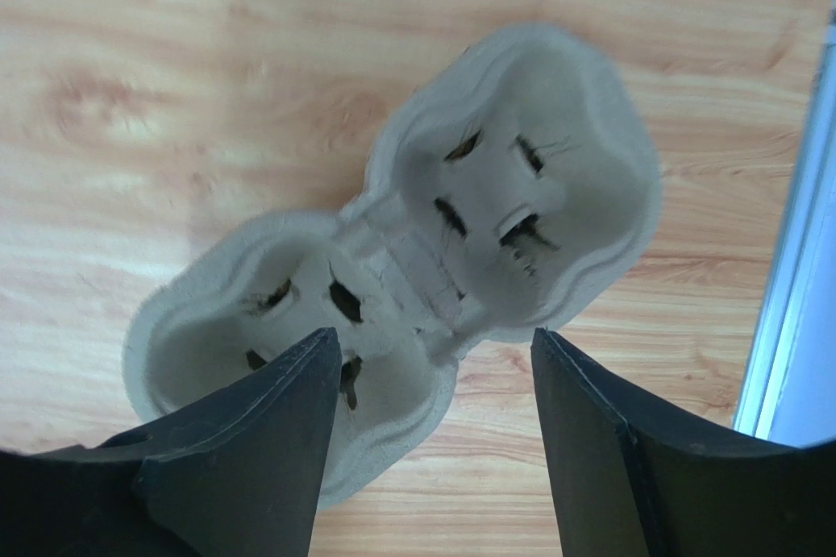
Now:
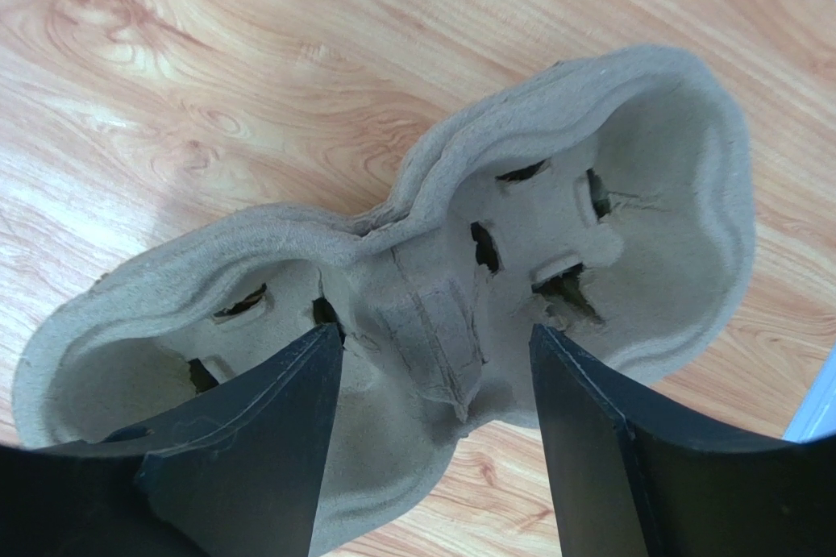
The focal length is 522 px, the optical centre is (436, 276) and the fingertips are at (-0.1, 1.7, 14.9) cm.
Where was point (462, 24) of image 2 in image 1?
[365, 0]
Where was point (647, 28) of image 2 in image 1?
out of view
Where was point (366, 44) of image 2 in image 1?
[295, 49]
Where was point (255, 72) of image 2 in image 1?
[219, 104]
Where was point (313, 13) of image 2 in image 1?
[245, 40]
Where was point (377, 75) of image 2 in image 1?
[312, 70]
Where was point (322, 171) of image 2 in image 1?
[298, 164]
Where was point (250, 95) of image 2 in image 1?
[222, 123]
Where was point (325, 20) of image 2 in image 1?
[257, 42]
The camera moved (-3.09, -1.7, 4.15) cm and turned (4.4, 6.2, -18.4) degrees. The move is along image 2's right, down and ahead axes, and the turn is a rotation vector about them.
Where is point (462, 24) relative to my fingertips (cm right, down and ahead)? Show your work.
In image 1: (365, 0)
Lens distortion: small
With the camera's turn undone = (365, 0) rotated by (-4.4, -6.2, 18.4) degrees = (394, 29)
Disparity in x = 394 - 462 = -68 px
Pixels from centre = 394 - 436 = -42 px
Depth = (focal length * move right - pixels from centre * move ahead) / disparity = (522 * (-3.09) - (-42) * 4.15) / (-68) = (-1612.98 - (-174.3)) / (-68) = -1438.68 / (-68) = 21.2 cm
Right of the camera = (x - centre x) * depth / focal length = (462 - 436) * 21.2 / 522 = 1.1 cm
Down from the camera = (y - centre y) * depth / focal length = (24 - 276) * 21.2 / 522 = -10.2 cm
Offset = (right, down, depth) - fingertips = (1.1, -10.2, 21.2) - (-0.1, 1.7, 14.9) = (1.2, -11.9, 6.3) cm
If I closed now, would that point be between the fingertips? no
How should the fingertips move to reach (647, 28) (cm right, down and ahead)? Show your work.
In image 1: out of view, so can't triangulate
Depth: about 22.1 cm
Right of the camera = (x - centre x) * depth / focal length = (647 - 436) * 22.1 / 522 = 8.9 cm
Down from the camera = (y - centre y) * depth / focal length = (28 - 276) * 22.1 / 522 = -10.5 cm
Offset = (right, down, depth) - fingertips = (8.9, -10.5, 22.1) - (-0.1, 1.7, 14.9) = (9.0, -12.2, 7.2) cm
If I closed now, would that point be between the fingertips? no
